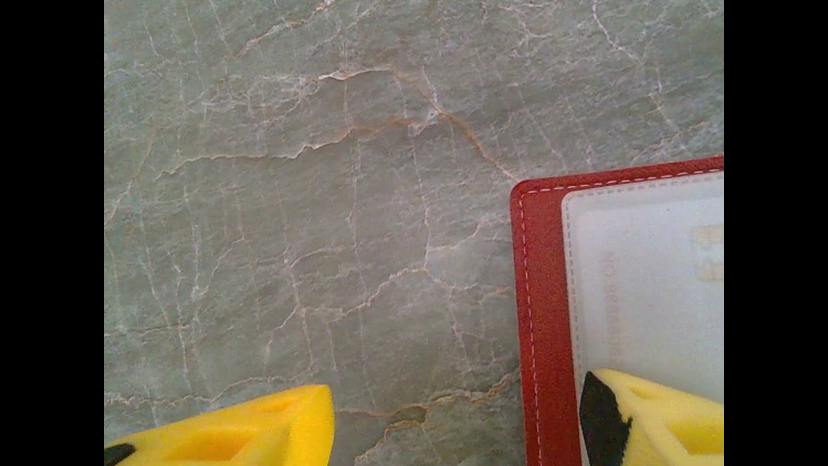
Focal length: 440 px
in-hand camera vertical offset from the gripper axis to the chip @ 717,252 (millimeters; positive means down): -29
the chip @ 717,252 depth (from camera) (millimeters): 91
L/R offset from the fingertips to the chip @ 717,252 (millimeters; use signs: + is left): -54
